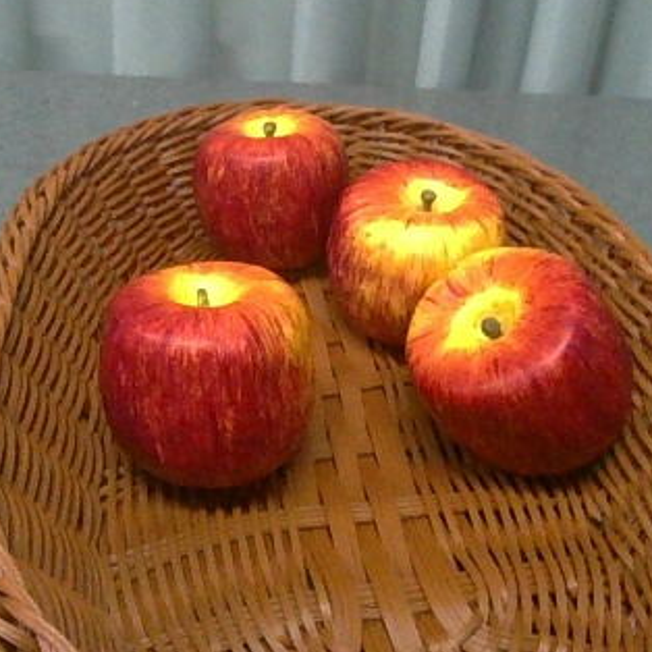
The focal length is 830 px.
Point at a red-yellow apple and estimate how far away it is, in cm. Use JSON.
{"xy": [410, 219], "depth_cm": 31.0}
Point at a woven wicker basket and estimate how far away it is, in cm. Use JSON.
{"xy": [395, 578], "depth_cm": 24.5}
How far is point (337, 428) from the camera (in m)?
0.300
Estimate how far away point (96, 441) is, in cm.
28.2
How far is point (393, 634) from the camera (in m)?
0.229
